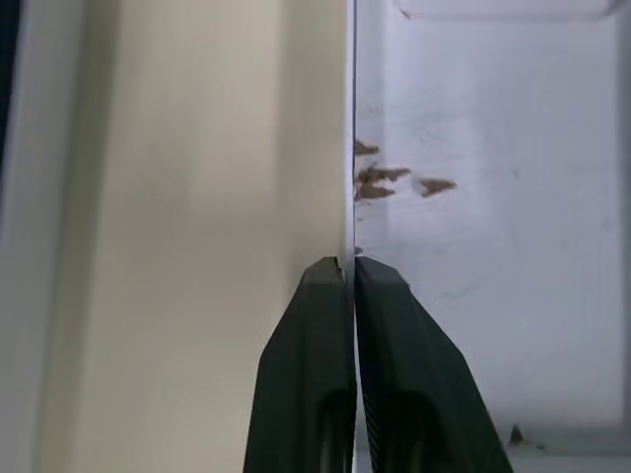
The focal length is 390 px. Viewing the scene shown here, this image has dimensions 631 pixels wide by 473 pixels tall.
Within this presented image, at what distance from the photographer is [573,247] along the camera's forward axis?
11.7cm

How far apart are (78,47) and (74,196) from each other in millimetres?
46

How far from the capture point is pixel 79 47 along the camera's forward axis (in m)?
0.117

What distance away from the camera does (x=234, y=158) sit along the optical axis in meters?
0.118

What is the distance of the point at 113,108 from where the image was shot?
118mm

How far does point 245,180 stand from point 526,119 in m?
0.088

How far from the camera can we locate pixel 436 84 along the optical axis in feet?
0.391

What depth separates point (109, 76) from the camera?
0.388 ft

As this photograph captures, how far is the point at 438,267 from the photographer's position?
0.117m

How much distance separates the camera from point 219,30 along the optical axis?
0.118 meters

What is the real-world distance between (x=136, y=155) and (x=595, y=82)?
0.464ft

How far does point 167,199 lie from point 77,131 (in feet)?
0.114

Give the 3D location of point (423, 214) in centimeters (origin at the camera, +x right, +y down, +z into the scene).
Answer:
(3.4, -0.7, 11.8)

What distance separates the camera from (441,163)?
119 millimetres

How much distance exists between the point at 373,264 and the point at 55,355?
0.100 metres

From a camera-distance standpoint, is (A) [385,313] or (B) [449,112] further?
(B) [449,112]

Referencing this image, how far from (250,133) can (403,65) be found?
5.1 centimetres

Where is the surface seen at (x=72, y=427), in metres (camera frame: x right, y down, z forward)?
(-0.071, 0.057, 0.115)

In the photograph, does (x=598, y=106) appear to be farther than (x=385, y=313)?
Yes

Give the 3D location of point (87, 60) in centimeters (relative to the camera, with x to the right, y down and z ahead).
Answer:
(-6.9, -5.4, 11.8)
